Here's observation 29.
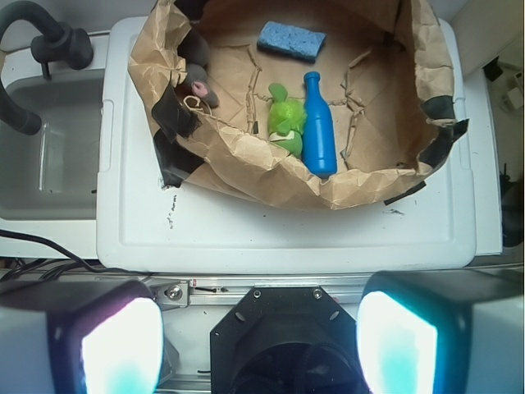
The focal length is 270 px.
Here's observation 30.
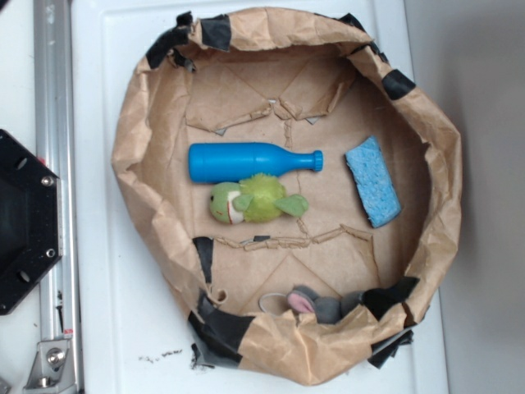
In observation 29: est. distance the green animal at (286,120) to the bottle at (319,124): 36 mm
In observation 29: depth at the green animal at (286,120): 256 mm
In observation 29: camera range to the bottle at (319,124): 268 mm
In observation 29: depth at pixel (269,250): 279 mm
